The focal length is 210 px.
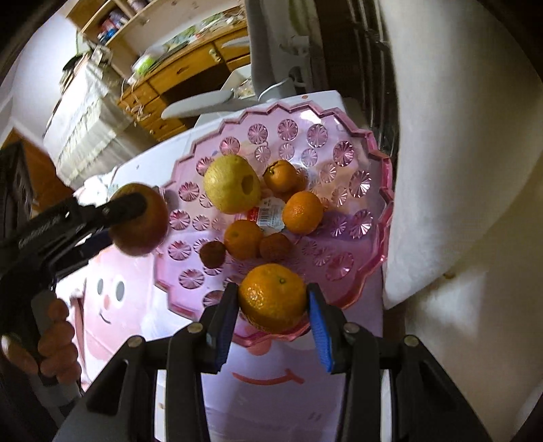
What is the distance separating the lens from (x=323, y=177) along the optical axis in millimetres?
234

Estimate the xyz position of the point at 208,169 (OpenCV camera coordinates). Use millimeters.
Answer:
(-73, -73, 224)

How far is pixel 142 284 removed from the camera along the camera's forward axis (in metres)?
0.302

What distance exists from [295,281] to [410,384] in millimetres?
82

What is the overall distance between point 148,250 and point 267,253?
11.7cm

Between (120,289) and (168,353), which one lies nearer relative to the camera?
(168,353)

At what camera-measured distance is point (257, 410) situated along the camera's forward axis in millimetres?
178

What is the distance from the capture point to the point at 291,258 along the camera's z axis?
0.718 feet

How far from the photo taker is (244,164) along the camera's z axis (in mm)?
217

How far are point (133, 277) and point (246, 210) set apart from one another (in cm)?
26.0

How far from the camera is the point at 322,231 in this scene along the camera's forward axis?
0.218 meters

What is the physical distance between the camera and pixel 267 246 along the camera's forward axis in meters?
0.211

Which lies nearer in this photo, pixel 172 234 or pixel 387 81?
pixel 172 234

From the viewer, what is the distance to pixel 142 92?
912 mm

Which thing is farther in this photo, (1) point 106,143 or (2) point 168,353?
(1) point 106,143

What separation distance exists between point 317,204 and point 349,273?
0.259 feet

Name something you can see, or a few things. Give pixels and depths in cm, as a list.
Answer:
- plate (369,217): 16.7 cm
- yellow pear (230,185): 21.3 cm
- mandarin (273,298): 10.7 cm

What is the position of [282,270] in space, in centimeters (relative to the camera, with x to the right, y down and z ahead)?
(0.6, 2.1, 11.9)
